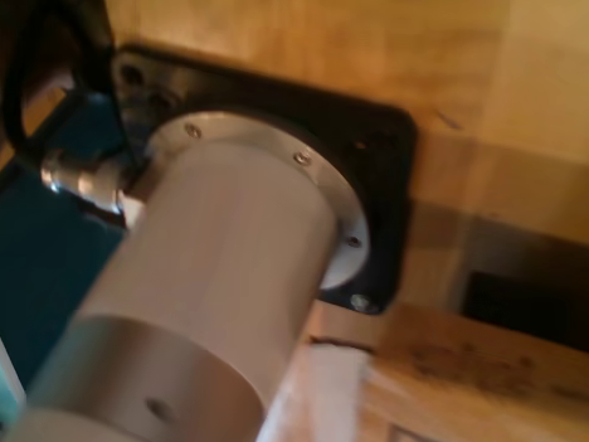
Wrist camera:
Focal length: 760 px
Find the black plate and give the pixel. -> x=381, y=163
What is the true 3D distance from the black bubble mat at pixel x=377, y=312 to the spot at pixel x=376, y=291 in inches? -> I can't find the black bubble mat in this picture.
